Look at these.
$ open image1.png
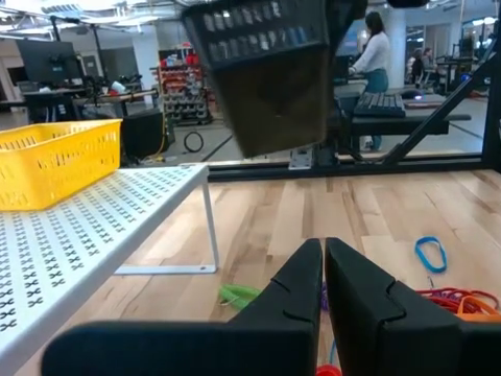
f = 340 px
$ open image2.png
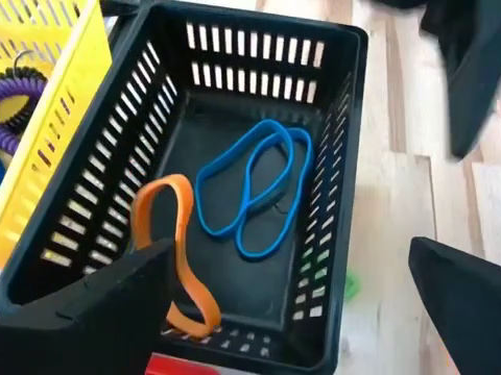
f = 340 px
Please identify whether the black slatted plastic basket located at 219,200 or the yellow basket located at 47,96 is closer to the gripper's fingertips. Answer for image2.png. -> The black slatted plastic basket.
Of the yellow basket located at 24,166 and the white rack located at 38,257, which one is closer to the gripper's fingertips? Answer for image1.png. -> The white rack.
